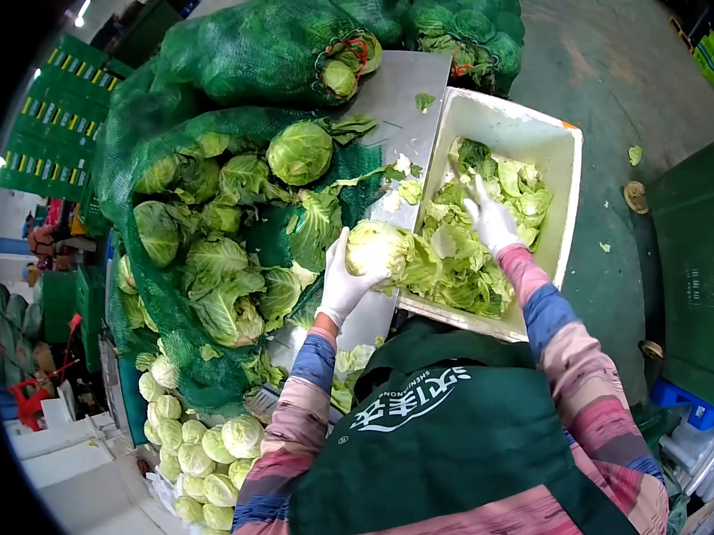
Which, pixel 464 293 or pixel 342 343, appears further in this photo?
pixel 464 293

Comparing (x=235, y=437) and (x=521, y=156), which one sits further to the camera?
(x=521, y=156)

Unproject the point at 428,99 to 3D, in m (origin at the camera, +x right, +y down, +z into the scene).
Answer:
(0.163, -0.418, 0.569)

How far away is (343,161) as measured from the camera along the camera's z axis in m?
0.577

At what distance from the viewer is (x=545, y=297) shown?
1.008 ft

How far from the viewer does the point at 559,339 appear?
0.267 metres

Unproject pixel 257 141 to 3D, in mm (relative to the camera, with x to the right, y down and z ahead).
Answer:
(-248, -303, 582)

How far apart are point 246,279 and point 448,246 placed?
510mm

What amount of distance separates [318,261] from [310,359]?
26.2cm

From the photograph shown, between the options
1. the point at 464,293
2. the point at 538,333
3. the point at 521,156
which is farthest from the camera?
the point at 521,156

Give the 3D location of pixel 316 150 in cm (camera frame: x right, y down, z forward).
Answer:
(-8.9, -24.3, 53.0)

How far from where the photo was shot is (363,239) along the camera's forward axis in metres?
0.465

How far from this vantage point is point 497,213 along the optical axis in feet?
1.349

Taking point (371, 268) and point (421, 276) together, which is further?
point (421, 276)

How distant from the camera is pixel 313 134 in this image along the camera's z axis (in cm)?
52.5

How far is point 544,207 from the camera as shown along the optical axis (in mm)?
744

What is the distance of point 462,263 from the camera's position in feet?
2.342

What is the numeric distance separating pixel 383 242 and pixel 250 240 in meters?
0.399

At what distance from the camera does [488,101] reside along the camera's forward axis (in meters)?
0.627

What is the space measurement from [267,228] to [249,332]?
267mm

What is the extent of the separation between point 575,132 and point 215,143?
95.3cm

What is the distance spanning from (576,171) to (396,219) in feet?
1.747

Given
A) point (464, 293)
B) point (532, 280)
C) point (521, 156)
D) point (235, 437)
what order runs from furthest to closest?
point (521, 156) > point (464, 293) > point (235, 437) > point (532, 280)
